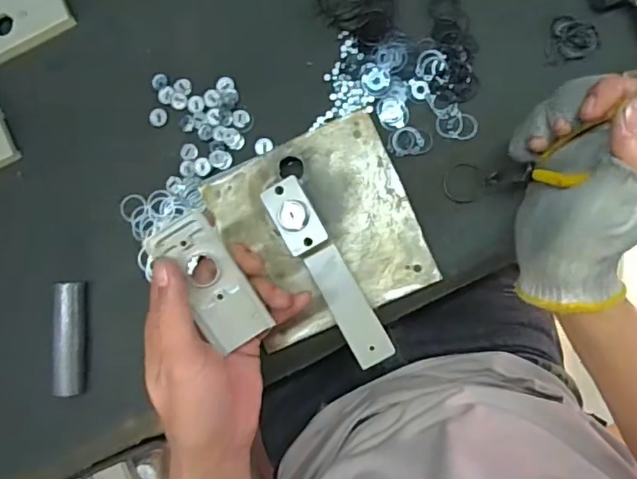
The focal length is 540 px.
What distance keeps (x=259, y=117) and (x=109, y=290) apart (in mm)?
200

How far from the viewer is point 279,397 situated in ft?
2.06

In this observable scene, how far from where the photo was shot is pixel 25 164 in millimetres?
479

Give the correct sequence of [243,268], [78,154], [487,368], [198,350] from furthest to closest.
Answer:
[487,368] > [78,154] > [243,268] > [198,350]

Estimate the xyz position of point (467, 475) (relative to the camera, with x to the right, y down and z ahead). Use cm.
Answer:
(10.6, 16.8, 38.7)

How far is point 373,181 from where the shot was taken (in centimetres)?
42.7

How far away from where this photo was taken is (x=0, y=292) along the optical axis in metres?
0.50

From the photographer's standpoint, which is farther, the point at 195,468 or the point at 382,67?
the point at 382,67

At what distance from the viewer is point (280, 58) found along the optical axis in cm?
46.2

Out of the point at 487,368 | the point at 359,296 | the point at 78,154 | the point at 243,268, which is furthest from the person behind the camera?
the point at 487,368

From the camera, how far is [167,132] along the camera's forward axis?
1.524 ft

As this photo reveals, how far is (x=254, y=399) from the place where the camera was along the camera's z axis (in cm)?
36.7

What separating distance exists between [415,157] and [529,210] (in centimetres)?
10.9

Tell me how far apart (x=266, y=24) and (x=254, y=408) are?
1.028 ft

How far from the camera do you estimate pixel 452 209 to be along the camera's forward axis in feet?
1.45

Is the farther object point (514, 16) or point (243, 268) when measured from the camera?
point (514, 16)

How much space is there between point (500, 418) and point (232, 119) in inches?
13.78

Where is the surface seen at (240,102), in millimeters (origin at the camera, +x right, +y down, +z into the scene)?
(-66, -116, 460)

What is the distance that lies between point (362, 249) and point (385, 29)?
183 mm

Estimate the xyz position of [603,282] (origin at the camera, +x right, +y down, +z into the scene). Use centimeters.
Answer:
(17.6, 2.6, 33.5)

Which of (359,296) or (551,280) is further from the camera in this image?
(359,296)

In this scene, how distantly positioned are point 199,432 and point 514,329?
14.76 inches

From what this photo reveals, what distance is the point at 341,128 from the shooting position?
0.43 metres
